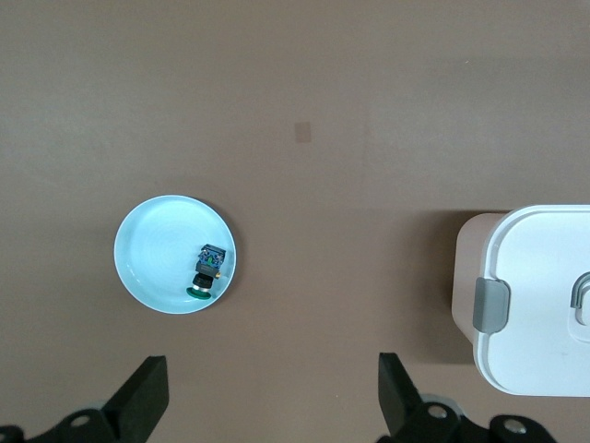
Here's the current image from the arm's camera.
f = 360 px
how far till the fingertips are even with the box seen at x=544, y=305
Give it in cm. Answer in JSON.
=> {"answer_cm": 24.6}
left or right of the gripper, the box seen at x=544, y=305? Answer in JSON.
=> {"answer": "right"}
